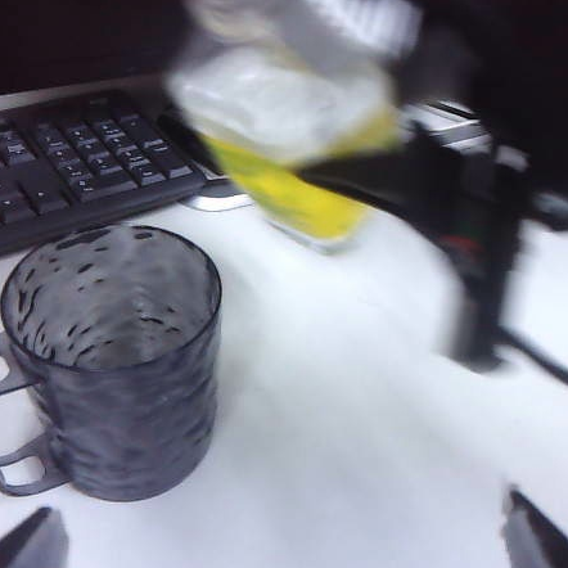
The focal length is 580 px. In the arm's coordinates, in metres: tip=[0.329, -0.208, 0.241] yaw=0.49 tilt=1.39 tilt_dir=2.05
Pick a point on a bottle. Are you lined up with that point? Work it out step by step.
Bottle: pixel (283, 127)
Going straight down, the gripper lands: below the picture
Gap right in the picture ≈ -0.012 m
Gap up in the picture ≈ 0.132 m
Picture right, in the arm's axes = (cos(yaw), sin(yaw)) = (cos(0.49), sin(0.49)) = (0.882, 0.471)
Picture up, in the arm's axes = (-sin(yaw), cos(yaw)) = (-0.471, 0.882)
Move = gap right × picture right + gap up × picture up = -0.012 × (0.882, 0.471) + 0.132 × (-0.471, 0.882) = (-0.073, 0.111) m
Goal = tip + move = (0.329, -0.208) + (-0.073, 0.111) = (0.256, -0.097) m
Distance to move = √((-0.073)² + 0.111²) = 0.133 m
Lined up (within 0.02 m)? 0.133 ≥ 0.02, so no
